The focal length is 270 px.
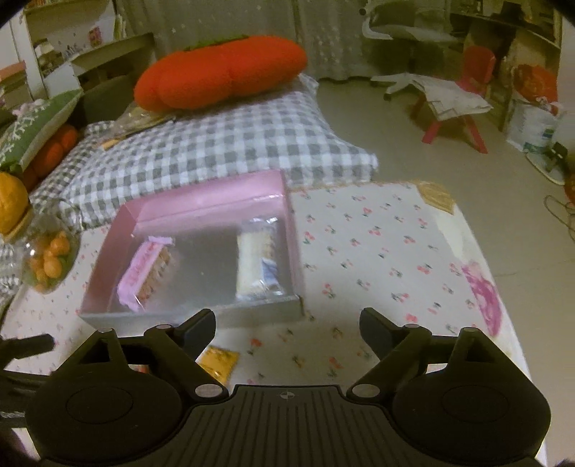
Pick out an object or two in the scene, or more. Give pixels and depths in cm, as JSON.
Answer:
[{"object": "white wrapped snack", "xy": [253, 266], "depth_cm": 27.7}, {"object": "pink wrapped bar", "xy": [143, 272], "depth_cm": 28.4}, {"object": "yellow packet", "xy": [217, 361], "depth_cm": 22.5}]

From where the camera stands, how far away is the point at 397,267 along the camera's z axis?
0.280 metres

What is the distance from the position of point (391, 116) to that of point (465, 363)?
1498 mm

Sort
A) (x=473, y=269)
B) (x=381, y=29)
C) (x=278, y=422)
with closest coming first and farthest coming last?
(x=278, y=422)
(x=473, y=269)
(x=381, y=29)

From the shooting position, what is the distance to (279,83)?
0.461 metres

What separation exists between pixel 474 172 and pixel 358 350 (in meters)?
1.046

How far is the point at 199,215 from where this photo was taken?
0.374m

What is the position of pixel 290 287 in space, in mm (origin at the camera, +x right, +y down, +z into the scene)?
(2, 41, 275)

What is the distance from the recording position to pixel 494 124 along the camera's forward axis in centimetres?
118.0

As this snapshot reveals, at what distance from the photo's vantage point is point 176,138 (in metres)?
0.406

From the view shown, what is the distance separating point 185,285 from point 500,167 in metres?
1.313

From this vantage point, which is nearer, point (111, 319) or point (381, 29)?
point (111, 319)

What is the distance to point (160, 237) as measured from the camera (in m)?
0.325

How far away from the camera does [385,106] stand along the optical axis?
135.6 cm

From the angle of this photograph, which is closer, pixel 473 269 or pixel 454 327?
pixel 454 327

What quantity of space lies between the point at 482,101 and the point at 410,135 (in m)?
0.413

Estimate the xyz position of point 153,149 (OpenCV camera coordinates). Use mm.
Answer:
(-234, -172, 403)

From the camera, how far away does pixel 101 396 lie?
0.146ft
